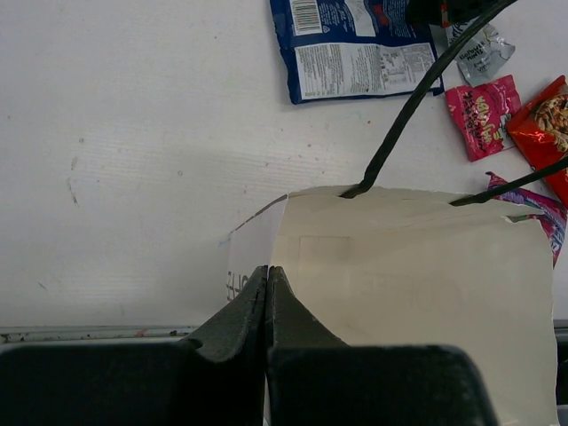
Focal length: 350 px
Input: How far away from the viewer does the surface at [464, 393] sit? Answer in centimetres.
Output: 3.1 centimetres
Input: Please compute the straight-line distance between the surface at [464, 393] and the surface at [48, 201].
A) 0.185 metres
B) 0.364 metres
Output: B
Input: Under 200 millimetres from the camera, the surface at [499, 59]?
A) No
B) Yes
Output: A
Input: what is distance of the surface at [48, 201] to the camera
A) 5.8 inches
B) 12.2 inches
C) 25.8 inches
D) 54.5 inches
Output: B
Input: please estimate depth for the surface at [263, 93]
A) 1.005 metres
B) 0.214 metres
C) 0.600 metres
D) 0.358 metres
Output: D
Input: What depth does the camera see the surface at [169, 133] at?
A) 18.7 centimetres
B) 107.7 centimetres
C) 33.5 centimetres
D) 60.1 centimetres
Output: C
